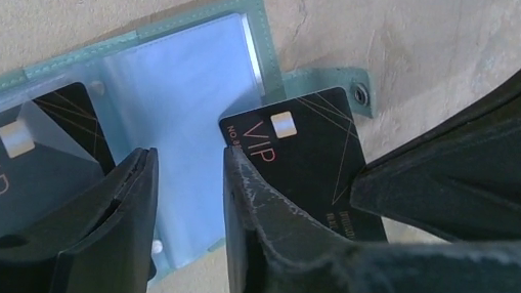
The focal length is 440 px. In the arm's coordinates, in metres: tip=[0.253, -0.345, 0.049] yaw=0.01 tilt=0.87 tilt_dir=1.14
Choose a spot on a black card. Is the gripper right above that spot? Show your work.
Black card: pixel (2, 186)
Where the gripper would land: (161, 142)
Gap right in the image ≈ -0.057 m
Gap up in the image ≈ -0.008 m
Image right, in the arm's axes = (cos(yaw), sin(yaw)) = (cos(0.01), sin(0.01)) = (1.000, 0.010)
Image up, in the arm's axes = (-sin(yaw), cos(yaw)) = (-0.010, 1.000)
Move = gap right · image right + gap up · image up = -0.057 · (1.000, 0.010) + (-0.008) · (-0.010, 1.000) = (-0.057, -0.009) m
New position = tip + move = (0.253, -0.345) + (-0.057, -0.009) = (0.196, -0.354) m
Distance to move = √((-0.057)² + (-0.009)²) = 0.058 m
Lined up (within 0.02 m)? 0.058 ≥ 0.02, so no
